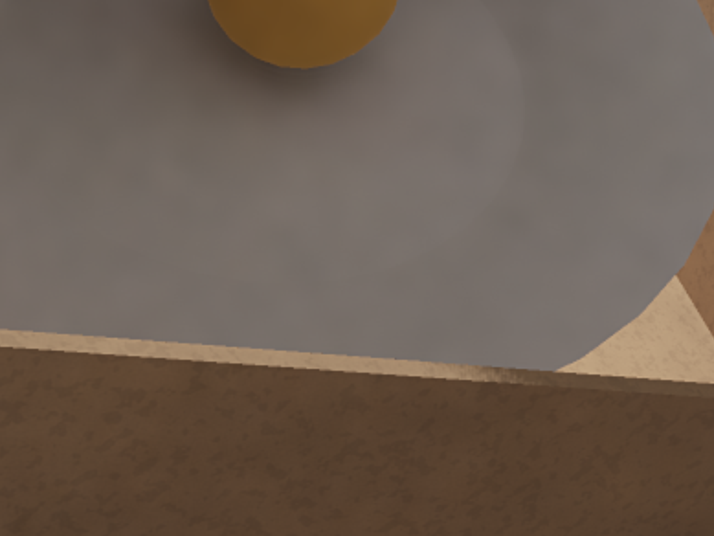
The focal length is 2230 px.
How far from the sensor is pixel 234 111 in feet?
2.041

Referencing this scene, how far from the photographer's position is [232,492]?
17.42 inches

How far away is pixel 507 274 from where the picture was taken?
59.0 centimetres

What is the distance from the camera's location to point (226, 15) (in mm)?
608
